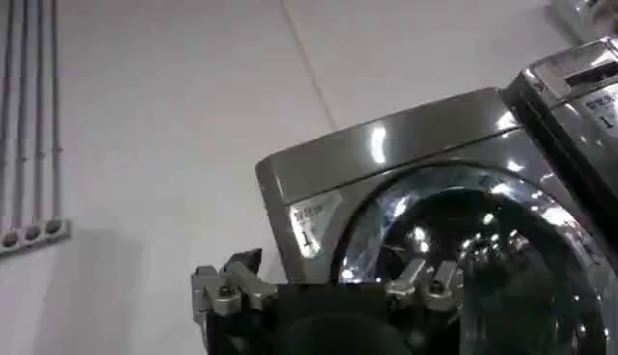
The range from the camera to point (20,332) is 1.3 m.
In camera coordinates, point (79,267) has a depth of 1.4 m.
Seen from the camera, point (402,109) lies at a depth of 1.7 m.
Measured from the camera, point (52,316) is 1.3 m away.
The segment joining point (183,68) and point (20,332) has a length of 1.5 m.
